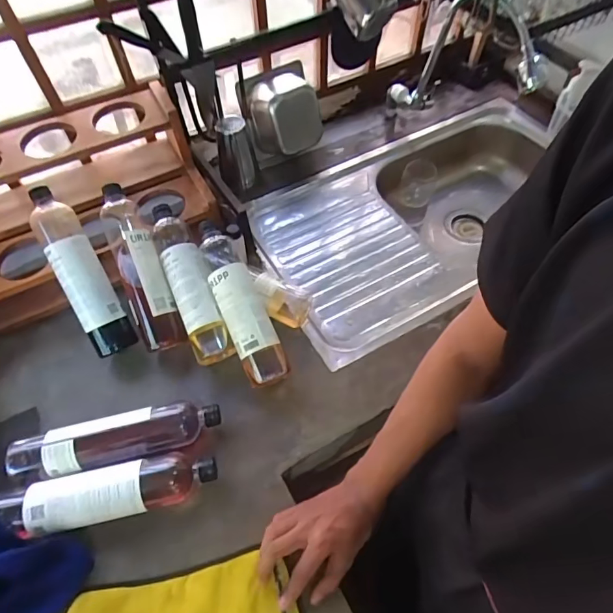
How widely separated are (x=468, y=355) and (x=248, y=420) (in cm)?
36.0

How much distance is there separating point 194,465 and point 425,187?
0.813 m

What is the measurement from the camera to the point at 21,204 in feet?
2.657

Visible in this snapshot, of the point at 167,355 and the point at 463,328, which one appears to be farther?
the point at 167,355

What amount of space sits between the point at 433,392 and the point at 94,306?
1.700 ft

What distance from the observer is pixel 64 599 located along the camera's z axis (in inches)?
20.95

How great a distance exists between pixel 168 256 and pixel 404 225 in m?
0.469

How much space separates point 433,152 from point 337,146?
237mm

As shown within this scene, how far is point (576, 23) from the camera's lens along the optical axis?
0.869 metres

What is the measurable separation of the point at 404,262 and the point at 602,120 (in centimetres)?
64.5

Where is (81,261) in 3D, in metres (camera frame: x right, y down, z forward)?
(-0.350, -0.070, 0.685)

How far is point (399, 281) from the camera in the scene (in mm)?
829

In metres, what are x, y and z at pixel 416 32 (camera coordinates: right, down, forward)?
(0.260, -0.645, 1.041)

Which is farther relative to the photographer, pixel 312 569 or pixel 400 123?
pixel 400 123

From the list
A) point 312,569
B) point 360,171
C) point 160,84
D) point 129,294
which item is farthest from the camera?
point 360,171

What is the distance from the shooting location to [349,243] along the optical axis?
891 mm

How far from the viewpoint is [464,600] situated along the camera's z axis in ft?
1.348

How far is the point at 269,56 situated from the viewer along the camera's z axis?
0.883 meters

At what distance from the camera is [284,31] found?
83.7 cm

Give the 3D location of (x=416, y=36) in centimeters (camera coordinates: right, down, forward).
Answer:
(26.2, -64.2, 104.9)

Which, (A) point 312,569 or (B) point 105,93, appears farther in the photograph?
(B) point 105,93

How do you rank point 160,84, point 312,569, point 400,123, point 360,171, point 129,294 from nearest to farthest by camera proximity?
1. point 312,569
2. point 129,294
3. point 160,84
4. point 360,171
5. point 400,123

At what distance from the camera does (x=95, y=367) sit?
0.694m
